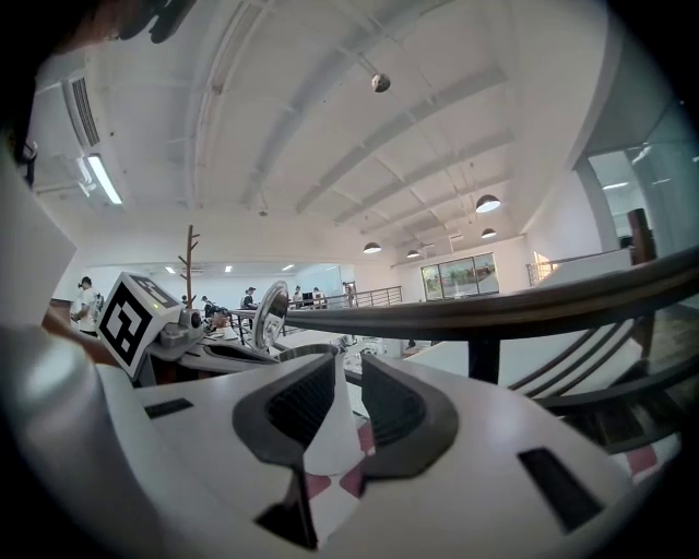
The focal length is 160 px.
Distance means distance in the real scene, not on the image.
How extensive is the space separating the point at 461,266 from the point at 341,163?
4.962 meters

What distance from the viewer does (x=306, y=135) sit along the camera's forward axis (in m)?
2.303

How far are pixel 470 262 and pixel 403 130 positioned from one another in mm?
4654

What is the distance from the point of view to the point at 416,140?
2.572 meters

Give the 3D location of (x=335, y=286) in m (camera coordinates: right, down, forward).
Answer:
(-0.504, 0.346, 5.520)

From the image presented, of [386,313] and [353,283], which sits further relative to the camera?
[353,283]

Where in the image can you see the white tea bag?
[329,436]

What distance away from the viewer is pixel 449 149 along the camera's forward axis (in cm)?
270.0

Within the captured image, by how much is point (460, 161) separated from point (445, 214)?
250.0cm

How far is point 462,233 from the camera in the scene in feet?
16.639

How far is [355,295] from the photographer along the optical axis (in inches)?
206.87

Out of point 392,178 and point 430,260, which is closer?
point 392,178

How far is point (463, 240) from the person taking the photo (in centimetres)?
508.4

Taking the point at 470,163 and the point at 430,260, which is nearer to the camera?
the point at 470,163

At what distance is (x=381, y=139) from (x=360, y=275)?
3.858m

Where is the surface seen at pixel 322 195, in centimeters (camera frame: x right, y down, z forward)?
(-75.0, -215.0, 412.8)

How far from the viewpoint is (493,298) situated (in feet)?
0.763

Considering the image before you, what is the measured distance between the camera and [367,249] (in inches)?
180.92
